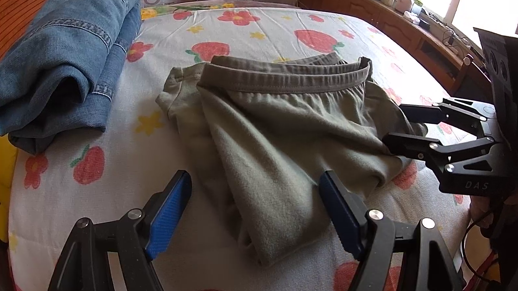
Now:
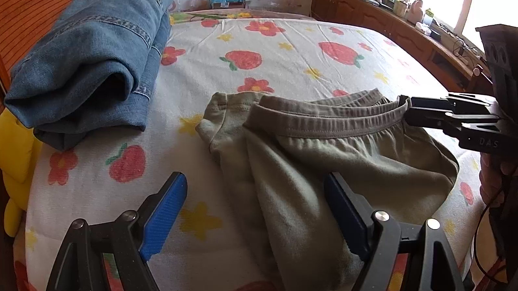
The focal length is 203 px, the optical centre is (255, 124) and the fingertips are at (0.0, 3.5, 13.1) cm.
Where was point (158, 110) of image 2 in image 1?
[119, 109]
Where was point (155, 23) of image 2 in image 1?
[118, 21]
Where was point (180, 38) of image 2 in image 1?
[150, 33]
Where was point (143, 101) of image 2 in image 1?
[102, 101]
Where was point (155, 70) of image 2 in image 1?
[118, 68]
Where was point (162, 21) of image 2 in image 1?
[131, 17]
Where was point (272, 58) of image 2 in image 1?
[240, 49]
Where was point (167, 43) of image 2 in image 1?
[136, 39]
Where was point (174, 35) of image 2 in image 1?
[144, 30]
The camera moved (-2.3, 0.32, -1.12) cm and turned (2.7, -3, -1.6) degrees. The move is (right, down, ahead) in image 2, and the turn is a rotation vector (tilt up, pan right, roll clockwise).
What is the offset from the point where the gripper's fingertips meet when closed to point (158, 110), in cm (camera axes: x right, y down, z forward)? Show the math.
Same point in image 1: (119, 109)
Lens distortion: too large to triangulate
Depth ~ 15.8 cm
Right of the camera ~ -8.2 cm
Down from the camera ~ -1.2 cm
Offset = (right, down, depth) - fingertips = (-8.2, -1.2, 15.8) - (0.0, 3.5, 13.1) = (-8.2, -4.7, 2.7) cm
Between the fingers? no
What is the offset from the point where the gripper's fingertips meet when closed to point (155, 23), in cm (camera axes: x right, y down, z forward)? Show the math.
Same point in image 1: (118, 21)
Lens distortion: too large to triangulate
Depth ~ 16.3 cm
Right of the camera ~ -9.7 cm
Down from the camera ~ -9.8 cm
Offset = (right, down, depth) - fingertips = (-9.7, -9.8, 16.3) - (0.0, 3.5, 13.1) = (-9.7, -13.3, 3.2) cm
Between the fingers? no
